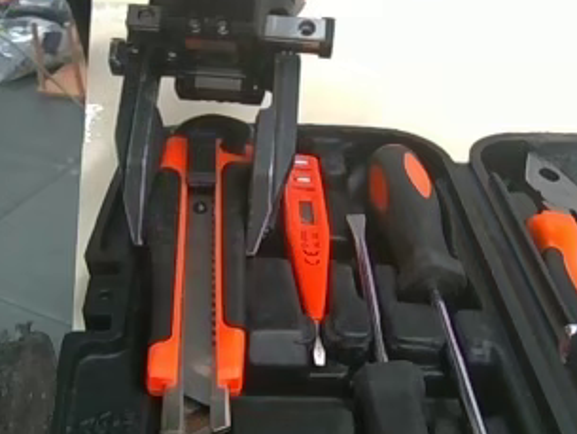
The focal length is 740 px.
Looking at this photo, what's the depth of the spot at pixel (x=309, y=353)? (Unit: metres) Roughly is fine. 0.23 meters
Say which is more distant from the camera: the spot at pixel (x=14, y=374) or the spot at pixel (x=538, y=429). the spot at pixel (x=538, y=429)
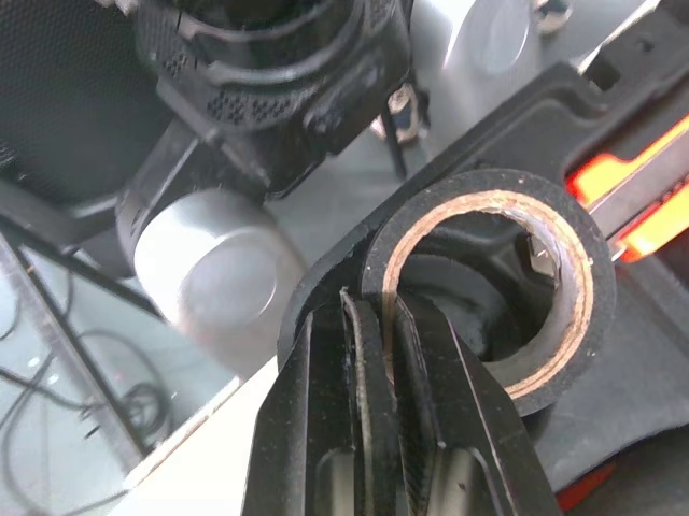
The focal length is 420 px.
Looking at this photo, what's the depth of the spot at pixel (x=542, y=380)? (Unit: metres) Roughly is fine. 0.09 meters
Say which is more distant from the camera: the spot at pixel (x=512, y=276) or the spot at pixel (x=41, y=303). the spot at pixel (x=41, y=303)
